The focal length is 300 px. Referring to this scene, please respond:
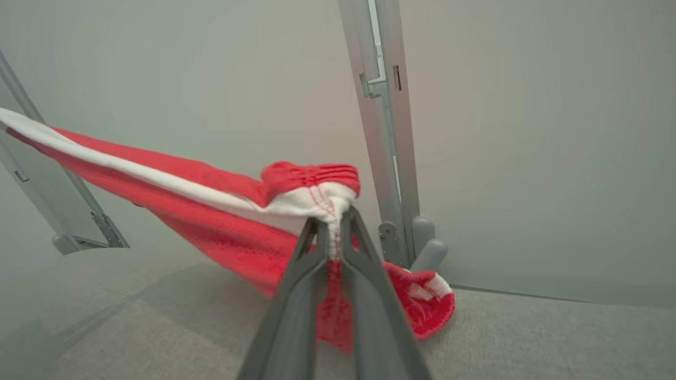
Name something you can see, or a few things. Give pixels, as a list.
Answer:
- post (383, 126)

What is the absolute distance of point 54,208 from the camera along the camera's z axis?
770mm

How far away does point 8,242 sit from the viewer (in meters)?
0.668

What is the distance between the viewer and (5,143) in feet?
2.221

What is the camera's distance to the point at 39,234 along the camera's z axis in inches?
28.79

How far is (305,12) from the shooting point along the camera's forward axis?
1.042 feet
